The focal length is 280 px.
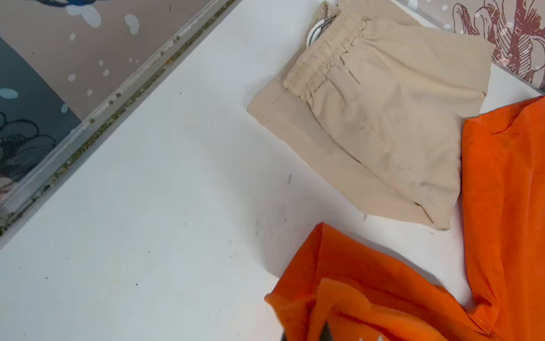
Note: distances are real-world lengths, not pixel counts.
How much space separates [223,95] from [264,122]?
0.221 ft

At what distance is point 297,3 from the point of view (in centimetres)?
42.0

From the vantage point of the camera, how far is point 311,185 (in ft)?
1.06

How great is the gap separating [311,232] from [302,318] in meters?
0.22

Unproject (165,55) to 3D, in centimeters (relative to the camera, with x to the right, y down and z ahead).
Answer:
(-15.1, -15.6, 41.7)

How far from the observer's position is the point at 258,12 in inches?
15.86

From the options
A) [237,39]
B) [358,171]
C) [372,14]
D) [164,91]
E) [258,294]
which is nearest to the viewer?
[258,294]

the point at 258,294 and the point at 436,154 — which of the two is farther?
the point at 436,154

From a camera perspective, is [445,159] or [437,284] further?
[445,159]

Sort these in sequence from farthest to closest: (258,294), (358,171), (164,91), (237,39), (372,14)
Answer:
(372,14), (237,39), (164,91), (358,171), (258,294)

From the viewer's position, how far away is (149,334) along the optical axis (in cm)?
26.1

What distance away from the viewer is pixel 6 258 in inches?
10.62

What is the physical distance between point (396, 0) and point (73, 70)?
20.45 inches

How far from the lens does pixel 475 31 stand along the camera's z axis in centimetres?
45.9

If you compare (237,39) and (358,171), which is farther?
(237,39)

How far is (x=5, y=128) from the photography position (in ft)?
0.95

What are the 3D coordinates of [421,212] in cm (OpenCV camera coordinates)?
(17.2, 4.5, 30.1)

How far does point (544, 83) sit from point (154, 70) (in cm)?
67.0

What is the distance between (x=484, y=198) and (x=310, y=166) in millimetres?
225

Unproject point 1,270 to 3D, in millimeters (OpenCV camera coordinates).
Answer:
(-227, 78, 266)

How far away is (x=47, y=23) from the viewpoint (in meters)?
0.27

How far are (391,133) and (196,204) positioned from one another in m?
0.23

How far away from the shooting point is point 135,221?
29.1 centimetres
